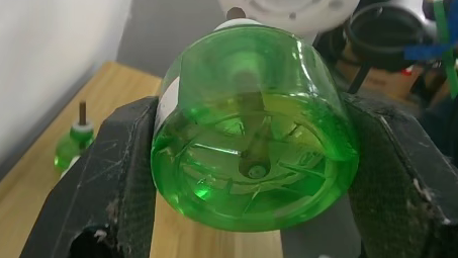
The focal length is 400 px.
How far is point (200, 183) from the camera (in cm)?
8.7
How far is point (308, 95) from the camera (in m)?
0.076
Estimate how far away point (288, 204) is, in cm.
9.0
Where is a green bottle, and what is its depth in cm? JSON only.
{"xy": [254, 142], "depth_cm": 8.2}
